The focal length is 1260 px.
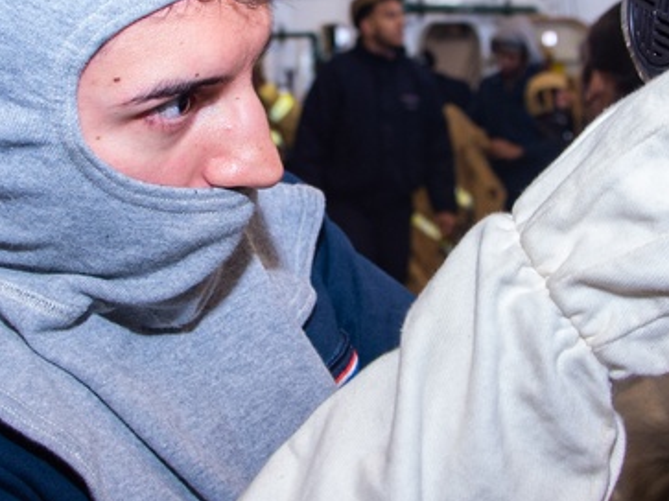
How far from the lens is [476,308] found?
0.78m

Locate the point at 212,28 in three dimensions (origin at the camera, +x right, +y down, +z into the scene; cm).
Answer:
(-10, -19, 105)

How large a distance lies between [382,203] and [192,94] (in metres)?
4.89

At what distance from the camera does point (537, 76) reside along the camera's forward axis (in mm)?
7455

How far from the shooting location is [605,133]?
0.80m

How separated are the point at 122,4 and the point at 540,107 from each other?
664 cm

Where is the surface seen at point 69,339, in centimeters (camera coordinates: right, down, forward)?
(-24, 8, 114)

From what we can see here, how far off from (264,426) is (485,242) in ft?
1.63

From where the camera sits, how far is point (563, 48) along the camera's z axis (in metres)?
7.90

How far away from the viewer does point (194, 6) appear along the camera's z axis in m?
1.04

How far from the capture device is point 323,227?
1501 millimetres

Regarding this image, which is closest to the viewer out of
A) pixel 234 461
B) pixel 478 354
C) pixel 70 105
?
pixel 478 354

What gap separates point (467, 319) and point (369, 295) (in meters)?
0.74

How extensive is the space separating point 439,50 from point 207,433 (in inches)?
279

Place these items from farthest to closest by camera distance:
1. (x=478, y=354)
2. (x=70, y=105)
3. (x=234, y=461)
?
(x=234, y=461) → (x=70, y=105) → (x=478, y=354)

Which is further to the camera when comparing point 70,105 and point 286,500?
point 70,105

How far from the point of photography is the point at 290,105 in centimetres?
666

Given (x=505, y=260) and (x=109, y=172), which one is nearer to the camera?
(x=505, y=260)

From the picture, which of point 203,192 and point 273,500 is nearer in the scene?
point 273,500

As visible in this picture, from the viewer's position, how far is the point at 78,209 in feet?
3.41

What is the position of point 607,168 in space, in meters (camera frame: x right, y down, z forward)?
(0.16, -0.05, 0.76)

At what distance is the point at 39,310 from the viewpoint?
1102 mm

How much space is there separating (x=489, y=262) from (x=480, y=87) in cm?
680
